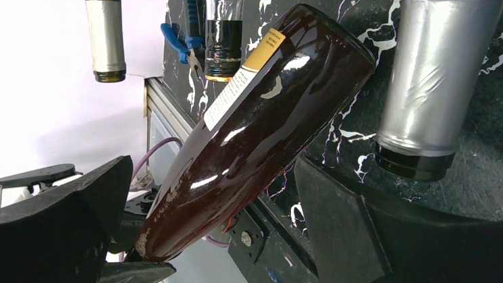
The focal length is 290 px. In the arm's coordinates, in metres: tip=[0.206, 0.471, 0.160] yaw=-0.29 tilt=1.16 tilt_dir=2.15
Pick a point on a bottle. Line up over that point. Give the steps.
Bottle: pixel (261, 128)
Spot straight below the gripper: (376, 126)
Error right in the picture: about -0.021 m
Error up in the picture: about 0.006 m
Picture right, in the arm's axes = (cos(yaw), sin(yaw)) = (cos(-0.29), sin(-0.29)) = (0.958, -0.286)
Picture up, in the arm's axes = (-sin(yaw), cos(yaw)) = (0.286, 0.958)
Move = error right * picture right + error up * picture up = -0.021 * (0.958, -0.286) + 0.006 * (0.286, 0.958) = (-0.018, 0.012) m
Goal = tip + move = (0.206, 0.471) + (-0.018, 0.012) = (0.188, 0.483) m
Distance to move = sqrt((-0.018)^2 + 0.012^2) = 0.022 m
Lined up already (within 0.02 m)? 0.022 >= 0.02, so no
